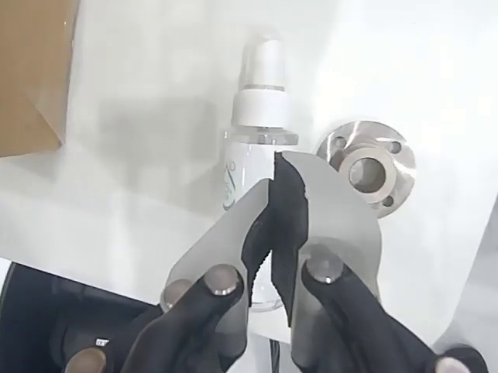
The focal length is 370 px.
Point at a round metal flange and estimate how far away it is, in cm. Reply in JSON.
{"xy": [376, 160], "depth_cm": 19.0}
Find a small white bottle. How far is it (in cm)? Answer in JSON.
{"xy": [259, 131], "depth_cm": 18.4}
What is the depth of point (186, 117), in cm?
22.2
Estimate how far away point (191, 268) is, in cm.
9.5
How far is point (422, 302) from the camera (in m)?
0.216
